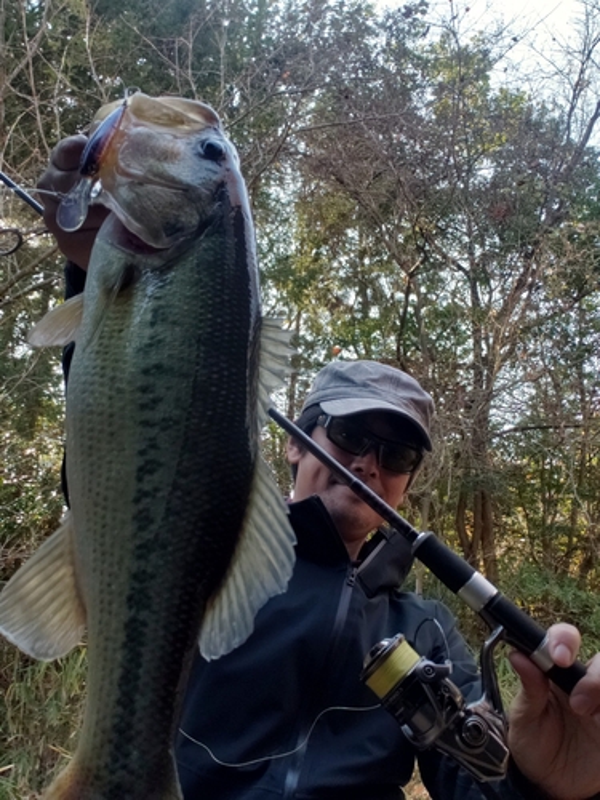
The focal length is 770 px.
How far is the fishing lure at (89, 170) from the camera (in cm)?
37.9
